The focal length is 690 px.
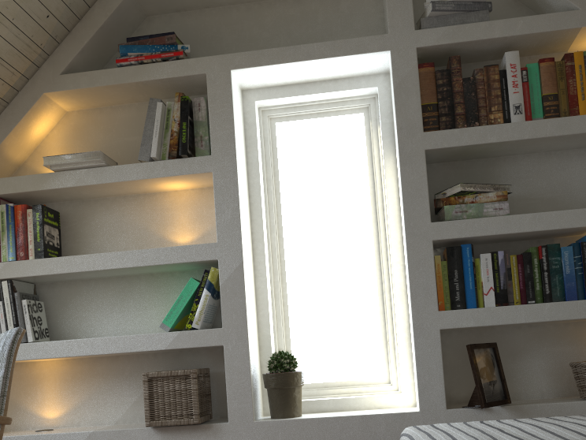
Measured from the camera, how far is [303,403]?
2.65 m

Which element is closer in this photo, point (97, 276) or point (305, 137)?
point (97, 276)

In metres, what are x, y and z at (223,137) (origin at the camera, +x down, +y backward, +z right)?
(-0.31, -2.68, -0.26)

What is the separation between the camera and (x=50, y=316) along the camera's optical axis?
2850mm

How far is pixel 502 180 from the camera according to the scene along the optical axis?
8.90ft

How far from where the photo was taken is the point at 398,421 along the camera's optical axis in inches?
94.3

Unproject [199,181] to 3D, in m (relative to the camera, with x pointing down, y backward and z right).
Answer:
(-0.15, -2.78, -0.37)

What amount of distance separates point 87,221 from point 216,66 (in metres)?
0.83

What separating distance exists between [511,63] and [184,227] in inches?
54.8

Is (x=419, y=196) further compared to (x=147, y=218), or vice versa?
(x=147, y=218)

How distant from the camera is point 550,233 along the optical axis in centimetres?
252

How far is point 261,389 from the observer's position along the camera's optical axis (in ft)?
8.79

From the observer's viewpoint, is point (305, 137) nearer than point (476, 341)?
No

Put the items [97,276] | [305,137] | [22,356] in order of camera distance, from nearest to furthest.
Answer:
[22,356]
[97,276]
[305,137]

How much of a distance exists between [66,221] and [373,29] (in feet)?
4.85

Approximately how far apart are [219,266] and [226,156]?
41 cm

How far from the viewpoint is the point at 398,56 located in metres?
2.65

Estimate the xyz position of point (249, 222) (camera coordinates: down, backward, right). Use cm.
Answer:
(1, -278, -17)

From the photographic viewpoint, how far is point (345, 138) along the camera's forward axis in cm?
299

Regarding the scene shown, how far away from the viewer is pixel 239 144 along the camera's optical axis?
2752 millimetres

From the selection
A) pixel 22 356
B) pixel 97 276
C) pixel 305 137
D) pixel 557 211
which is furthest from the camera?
pixel 305 137

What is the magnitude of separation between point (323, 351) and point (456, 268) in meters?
0.68

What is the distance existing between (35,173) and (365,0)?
5.03 feet
